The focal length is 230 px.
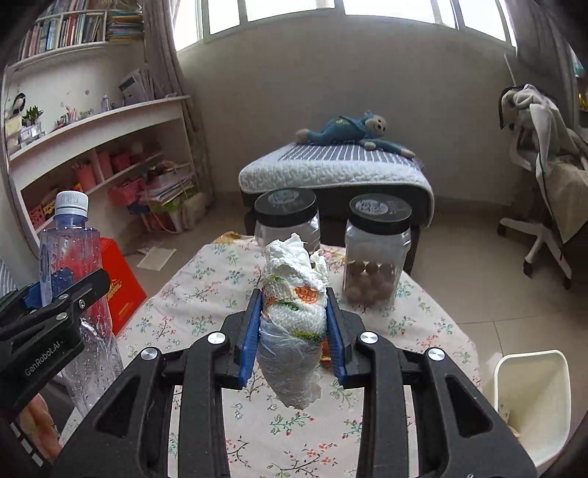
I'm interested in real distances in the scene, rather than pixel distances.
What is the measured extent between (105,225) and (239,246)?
1.09 m

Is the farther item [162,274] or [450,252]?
[162,274]

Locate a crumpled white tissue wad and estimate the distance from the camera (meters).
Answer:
(294,313), 0.096 meters

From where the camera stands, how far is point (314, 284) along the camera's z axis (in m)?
0.11

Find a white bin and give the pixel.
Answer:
[532, 401]

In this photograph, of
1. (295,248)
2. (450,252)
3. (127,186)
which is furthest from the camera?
(127,186)

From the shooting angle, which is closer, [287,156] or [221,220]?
[287,156]

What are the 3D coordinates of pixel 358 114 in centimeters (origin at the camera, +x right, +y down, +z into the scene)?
(31.4, -61.6, 95.4)

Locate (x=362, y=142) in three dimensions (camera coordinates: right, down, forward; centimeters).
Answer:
(25.3, -36.7, 76.9)

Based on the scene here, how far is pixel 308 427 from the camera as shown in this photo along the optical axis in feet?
0.67

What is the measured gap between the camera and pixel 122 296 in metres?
0.65

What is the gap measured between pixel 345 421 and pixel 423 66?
1.30 metres

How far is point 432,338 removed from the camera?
27.8 cm

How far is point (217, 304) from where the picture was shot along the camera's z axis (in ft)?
1.27

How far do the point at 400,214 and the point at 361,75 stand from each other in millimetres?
949

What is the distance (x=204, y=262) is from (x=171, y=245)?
0.74 metres

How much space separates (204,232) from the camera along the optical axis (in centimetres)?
115.5

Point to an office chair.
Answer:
(536,230)

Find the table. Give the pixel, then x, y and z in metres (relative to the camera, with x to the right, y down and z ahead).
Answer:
(205, 293), at (-0.172, 0.103, 0.409)

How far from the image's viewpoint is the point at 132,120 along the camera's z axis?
27.56 inches

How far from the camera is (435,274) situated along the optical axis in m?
0.72
